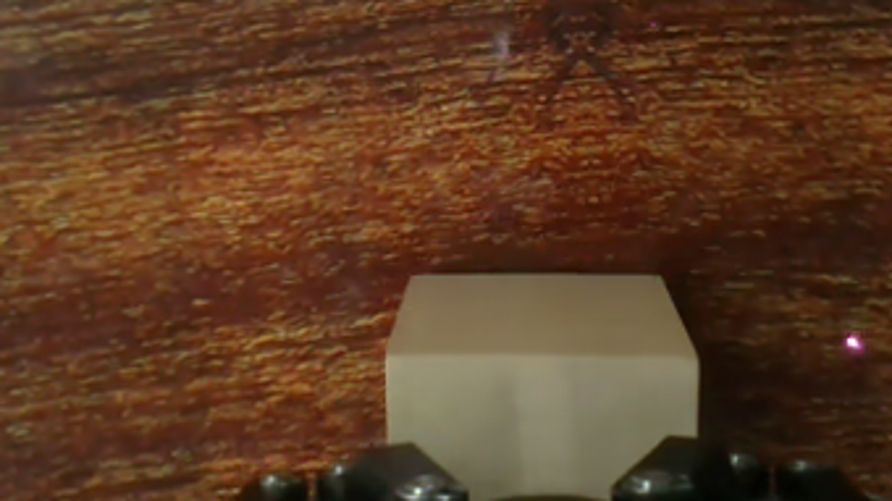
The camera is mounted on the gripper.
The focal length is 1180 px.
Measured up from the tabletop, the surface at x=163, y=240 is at 0.0 cm.
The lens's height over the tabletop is 27.9 cm.
